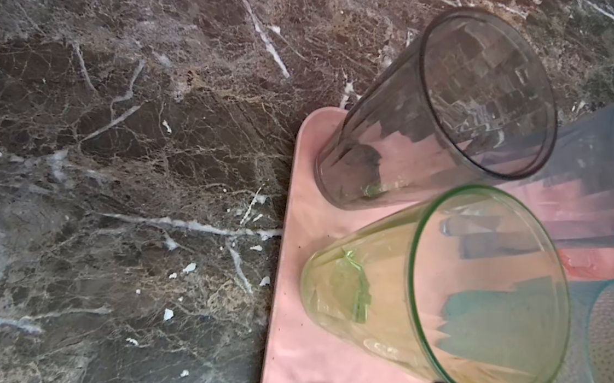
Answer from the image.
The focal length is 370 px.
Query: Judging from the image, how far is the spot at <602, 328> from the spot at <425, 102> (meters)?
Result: Around 0.159 m
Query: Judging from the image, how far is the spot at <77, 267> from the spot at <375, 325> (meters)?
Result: Around 0.181 m
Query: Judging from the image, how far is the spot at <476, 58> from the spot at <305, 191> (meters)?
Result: Around 0.140 m
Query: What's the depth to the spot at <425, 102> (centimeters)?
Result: Around 16.6 cm
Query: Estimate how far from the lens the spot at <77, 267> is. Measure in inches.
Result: Around 8.6 in
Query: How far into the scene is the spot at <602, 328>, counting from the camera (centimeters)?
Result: Around 21.7 cm
